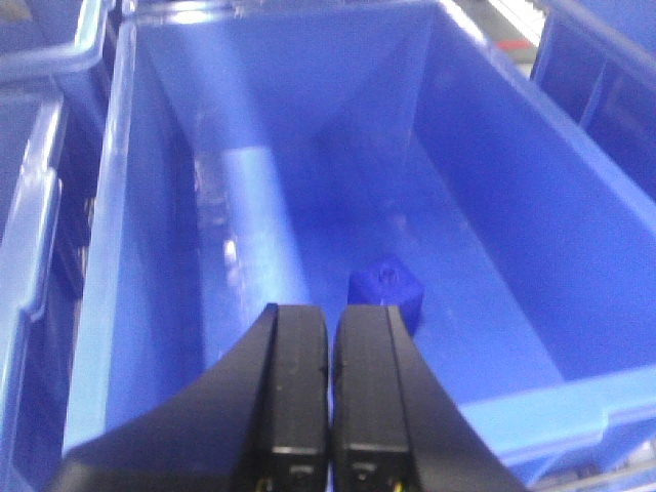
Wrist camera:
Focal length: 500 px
> Give a pixel on an open blue bin, and its distance along the optical axis in mm. Write "NOT_FOUND" for anything that's not in the picture.
(134, 309), 306 millimetres
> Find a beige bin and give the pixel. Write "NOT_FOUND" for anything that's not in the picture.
NOT_FOUND
